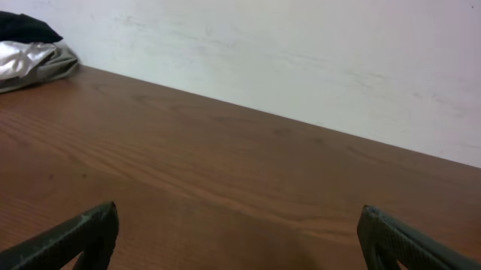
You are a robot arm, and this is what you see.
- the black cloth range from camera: 20.2 in.
